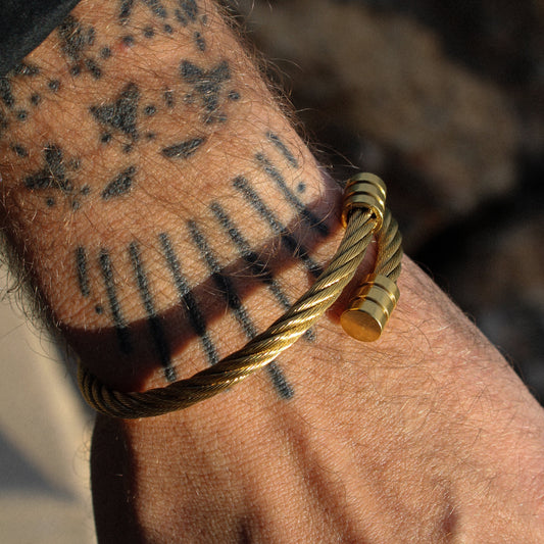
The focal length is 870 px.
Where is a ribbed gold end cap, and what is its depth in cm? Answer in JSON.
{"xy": [371, 308], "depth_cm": 15.8}
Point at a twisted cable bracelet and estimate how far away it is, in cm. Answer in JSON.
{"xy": [292, 320], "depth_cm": 15.2}
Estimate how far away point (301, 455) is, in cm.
16.4
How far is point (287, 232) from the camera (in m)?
0.165
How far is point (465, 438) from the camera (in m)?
0.169
